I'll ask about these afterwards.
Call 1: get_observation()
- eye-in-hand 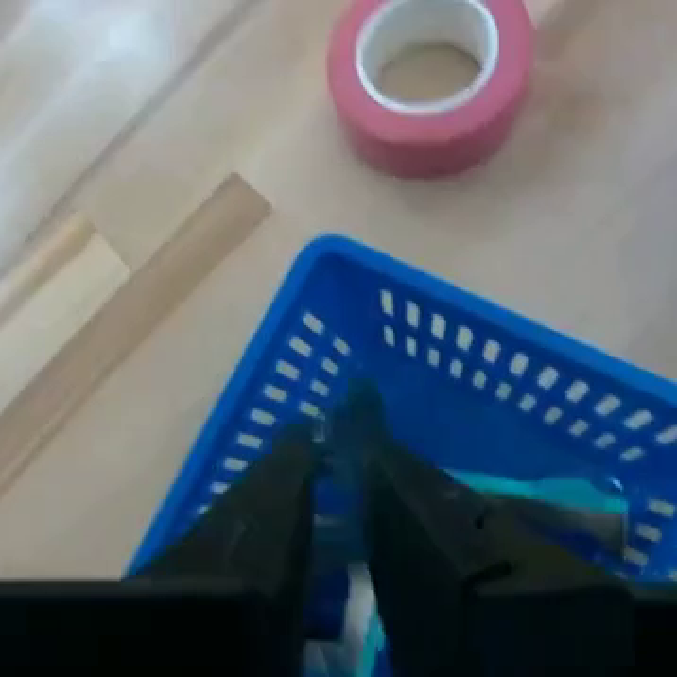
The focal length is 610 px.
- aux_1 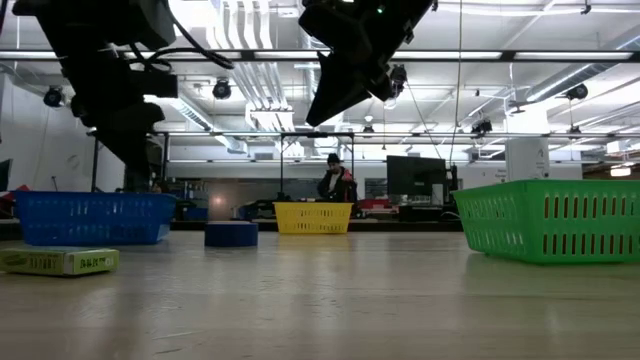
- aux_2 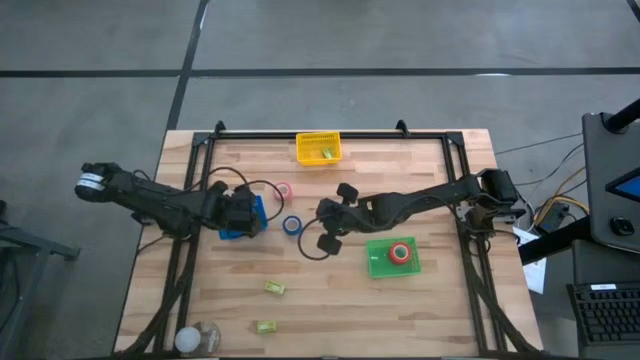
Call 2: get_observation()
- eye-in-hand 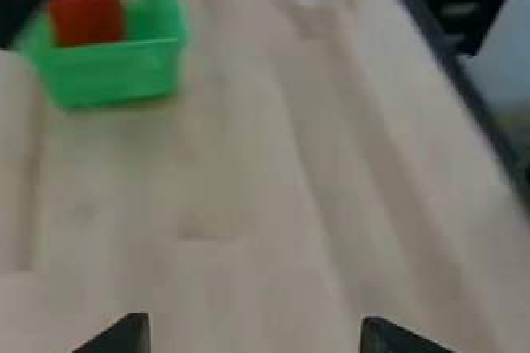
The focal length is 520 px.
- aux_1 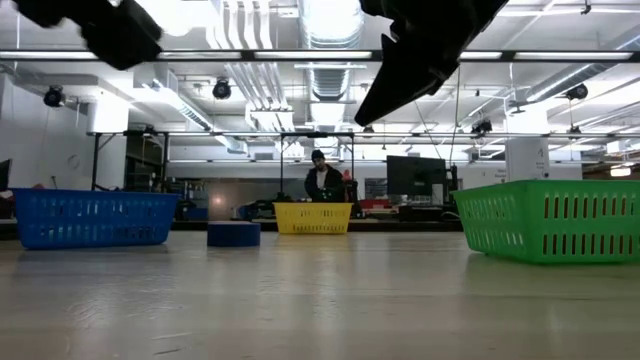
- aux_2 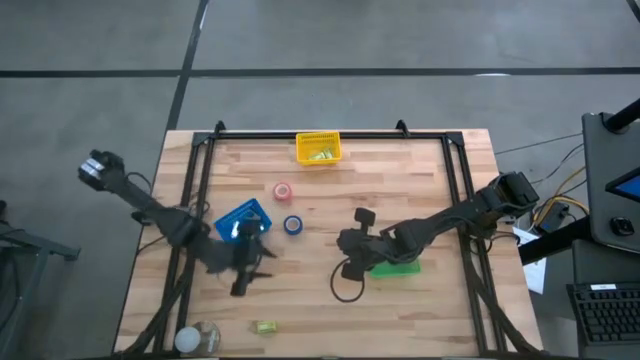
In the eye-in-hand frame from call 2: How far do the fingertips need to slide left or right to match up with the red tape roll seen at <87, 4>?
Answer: left 102 millimeters
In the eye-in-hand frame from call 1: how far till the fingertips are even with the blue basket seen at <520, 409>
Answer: 84 millimeters
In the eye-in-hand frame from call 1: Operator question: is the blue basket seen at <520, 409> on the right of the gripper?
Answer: yes
